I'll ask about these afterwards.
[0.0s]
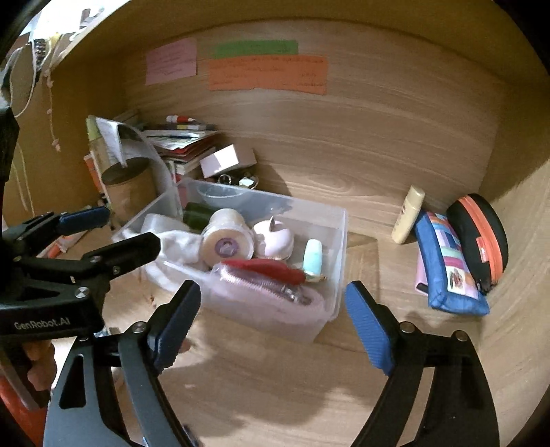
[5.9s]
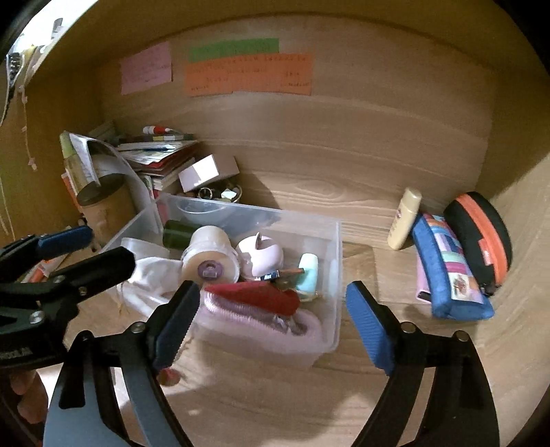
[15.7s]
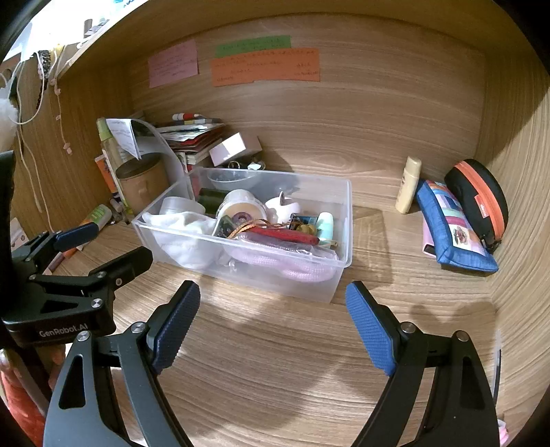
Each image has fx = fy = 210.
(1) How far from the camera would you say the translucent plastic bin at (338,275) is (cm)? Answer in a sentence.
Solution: The distance between the camera and the translucent plastic bin at (338,275) comes out to 18.5 centimetres.
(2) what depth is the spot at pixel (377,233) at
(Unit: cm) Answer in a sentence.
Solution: From the lens, the spot at pixel (377,233) is about 30.0 centimetres away.
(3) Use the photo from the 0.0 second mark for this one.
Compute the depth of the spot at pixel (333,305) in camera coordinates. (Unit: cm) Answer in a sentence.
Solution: The z-distance from the camera to the spot at pixel (333,305) is 15.9 centimetres.
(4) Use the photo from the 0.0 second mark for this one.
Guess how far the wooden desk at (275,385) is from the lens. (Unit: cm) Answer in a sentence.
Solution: Measured from the camera, the wooden desk at (275,385) is 16.4 centimetres away.
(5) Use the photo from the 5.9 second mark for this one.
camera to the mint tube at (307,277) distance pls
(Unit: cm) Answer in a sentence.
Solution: The mint tube at (307,277) appears at a camera distance of 25.2 centimetres.
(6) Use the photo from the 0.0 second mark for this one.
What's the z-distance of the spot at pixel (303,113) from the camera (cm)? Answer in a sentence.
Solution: From the lens, the spot at pixel (303,113) is about 30.5 centimetres away.
